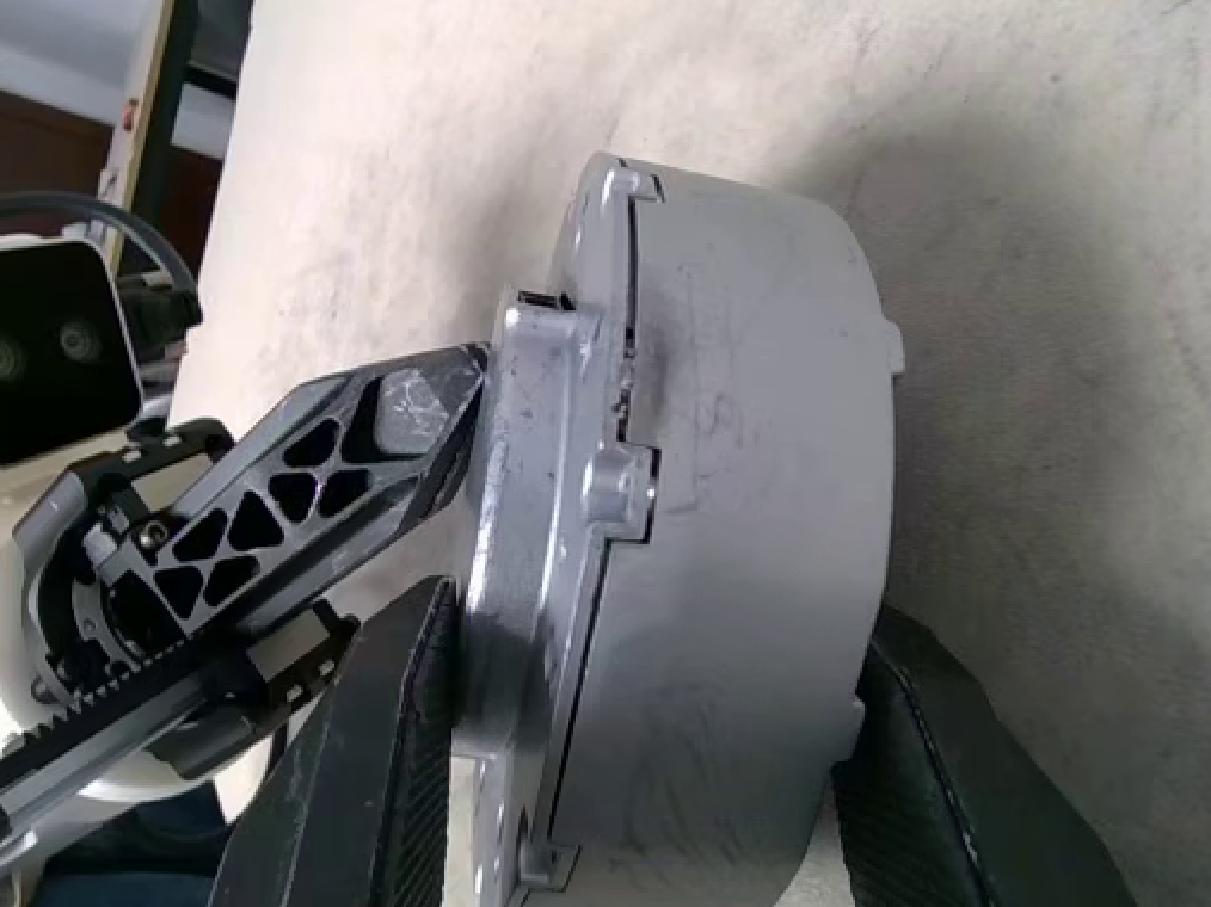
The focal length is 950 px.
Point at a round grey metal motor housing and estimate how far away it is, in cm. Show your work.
Pixel: (734, 593)
Edge pixels: (480, 535), (887, 565)
Size in pixels = √((887 - 480)² + (565 - 535)²) = 408 px
Real size ≈ 3.4 cm
Distance = focal length × real size / size in pixels = 950 × 3.4 / 408 = 7.9 cm
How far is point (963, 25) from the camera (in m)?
0.117
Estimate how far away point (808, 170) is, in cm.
13.9
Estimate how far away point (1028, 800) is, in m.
0.067
